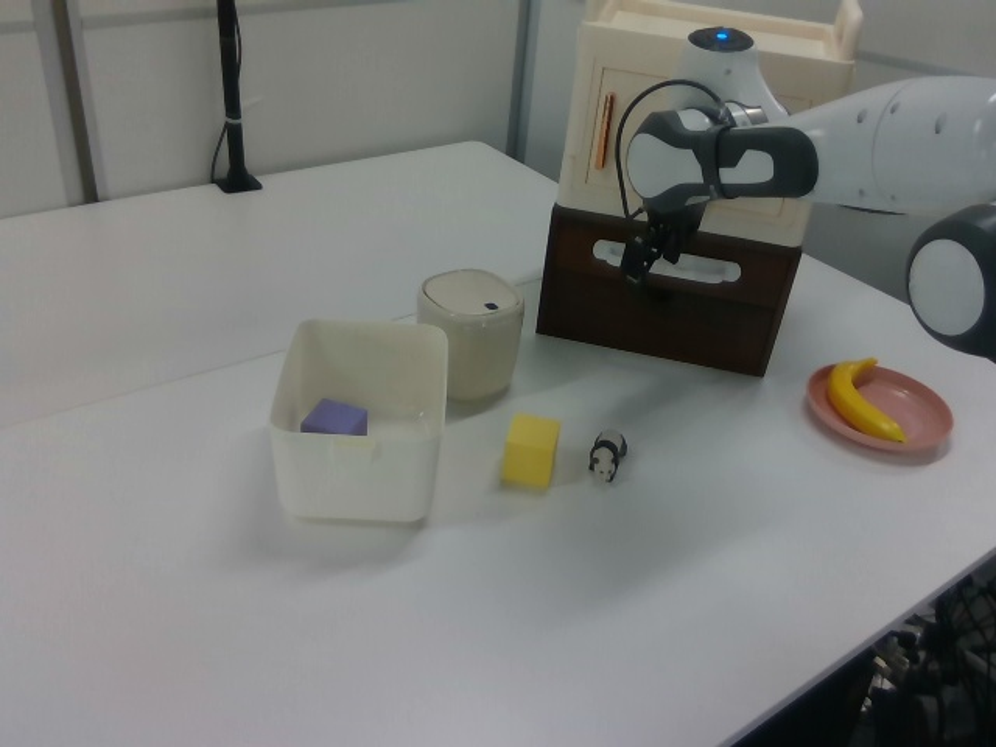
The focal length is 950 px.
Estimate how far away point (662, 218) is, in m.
1.155
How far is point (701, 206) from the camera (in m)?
1.146
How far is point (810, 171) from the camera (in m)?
0.801
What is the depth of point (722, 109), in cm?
97.0
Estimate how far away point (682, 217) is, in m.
1.146
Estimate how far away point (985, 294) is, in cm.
62.2
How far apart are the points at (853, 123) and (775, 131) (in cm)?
6.7
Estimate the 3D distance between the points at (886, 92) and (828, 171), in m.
0.074
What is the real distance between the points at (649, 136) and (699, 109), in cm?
6.4
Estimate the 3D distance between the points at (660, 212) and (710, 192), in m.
0.250
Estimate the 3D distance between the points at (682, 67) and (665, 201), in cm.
15.9
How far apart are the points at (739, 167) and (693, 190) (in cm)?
7.3
